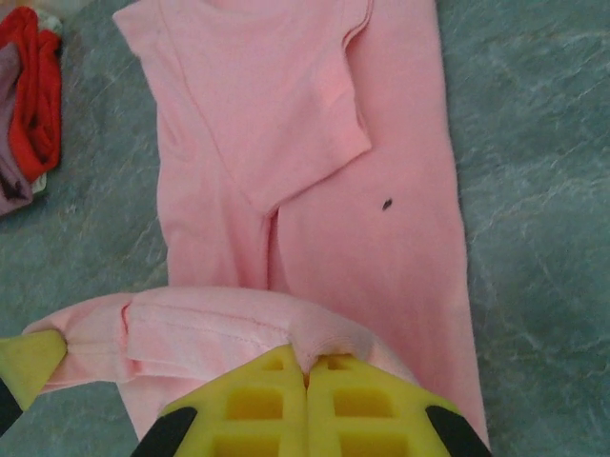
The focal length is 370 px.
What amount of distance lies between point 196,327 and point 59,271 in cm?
32.0

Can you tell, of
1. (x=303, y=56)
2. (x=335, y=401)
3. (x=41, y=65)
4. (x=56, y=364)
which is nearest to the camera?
(x=335, y=401)

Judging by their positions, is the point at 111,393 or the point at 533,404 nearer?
the point at 533,404

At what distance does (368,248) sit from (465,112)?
8.6 centimetres

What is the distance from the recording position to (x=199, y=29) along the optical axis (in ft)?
0.934

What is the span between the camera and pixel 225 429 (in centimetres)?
5.8

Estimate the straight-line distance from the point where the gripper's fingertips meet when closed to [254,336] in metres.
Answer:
0.038

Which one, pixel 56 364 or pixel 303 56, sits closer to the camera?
pixel 56 364

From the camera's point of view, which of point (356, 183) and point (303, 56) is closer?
point (356, 183)

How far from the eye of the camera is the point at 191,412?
0.062 metres

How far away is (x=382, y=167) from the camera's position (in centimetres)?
20.6

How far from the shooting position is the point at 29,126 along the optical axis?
0.394 meters

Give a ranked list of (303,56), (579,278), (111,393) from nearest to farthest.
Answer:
(579,278)
(303,56)
(111,393)

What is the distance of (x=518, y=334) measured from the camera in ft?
0.545

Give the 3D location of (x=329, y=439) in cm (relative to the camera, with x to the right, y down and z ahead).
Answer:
(0.3, 3.2, 5.5)

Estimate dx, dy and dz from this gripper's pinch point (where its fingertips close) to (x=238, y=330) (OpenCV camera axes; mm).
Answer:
(-25, 2, 39)

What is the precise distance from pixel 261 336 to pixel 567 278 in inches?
5.19

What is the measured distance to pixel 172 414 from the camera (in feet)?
0.201

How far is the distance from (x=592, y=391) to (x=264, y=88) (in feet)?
0.788

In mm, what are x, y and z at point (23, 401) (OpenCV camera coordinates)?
(-138, 85, 178)

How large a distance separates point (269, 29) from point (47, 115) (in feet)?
0.968

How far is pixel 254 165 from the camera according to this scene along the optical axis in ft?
0.815

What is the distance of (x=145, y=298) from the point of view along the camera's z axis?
0.179 metres

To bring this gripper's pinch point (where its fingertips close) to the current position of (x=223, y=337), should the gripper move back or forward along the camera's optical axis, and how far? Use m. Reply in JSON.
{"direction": "forward", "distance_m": 0.045}

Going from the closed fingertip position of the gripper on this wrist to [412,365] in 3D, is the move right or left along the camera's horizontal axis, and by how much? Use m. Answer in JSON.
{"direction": "right", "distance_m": 0.052}

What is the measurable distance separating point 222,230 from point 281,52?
0.415 ft

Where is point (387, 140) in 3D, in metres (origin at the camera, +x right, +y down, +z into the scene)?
(0.043, -0.047, 0.205)
